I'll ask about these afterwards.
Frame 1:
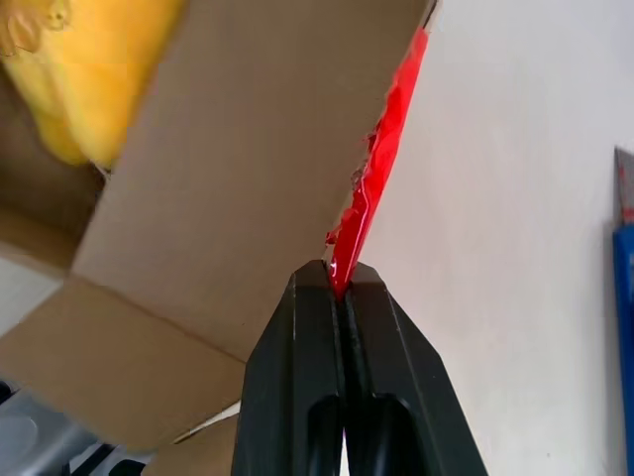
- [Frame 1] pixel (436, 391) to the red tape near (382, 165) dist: 4.2 centimeters
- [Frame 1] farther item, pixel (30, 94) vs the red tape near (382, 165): Pixel (30, 94)
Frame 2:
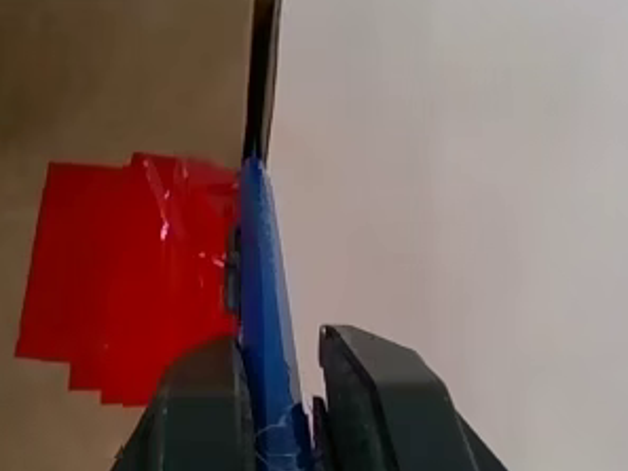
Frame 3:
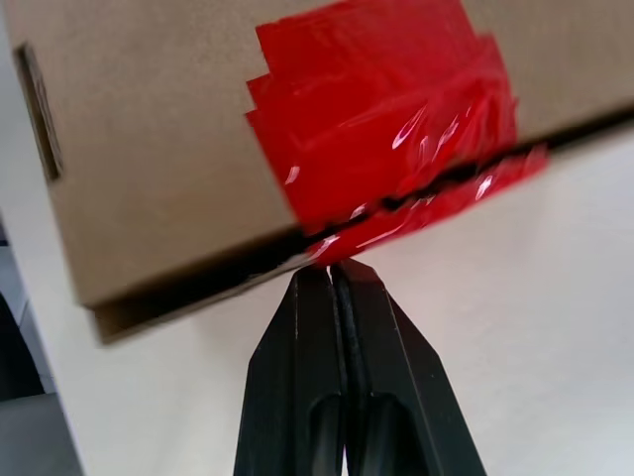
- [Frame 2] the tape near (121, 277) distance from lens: 16.4 centimeters
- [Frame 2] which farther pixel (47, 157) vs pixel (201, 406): Pixel (47, 157)
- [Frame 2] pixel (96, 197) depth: 16.9 centimeters
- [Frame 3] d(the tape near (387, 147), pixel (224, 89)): 3.7 centimeters
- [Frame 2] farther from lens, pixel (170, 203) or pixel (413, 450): Pixel (170, 203)
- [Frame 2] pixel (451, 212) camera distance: 24.3 centimeters
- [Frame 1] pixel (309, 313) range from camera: 6.8 centimeters
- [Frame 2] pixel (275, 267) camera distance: 11.0 centimeters
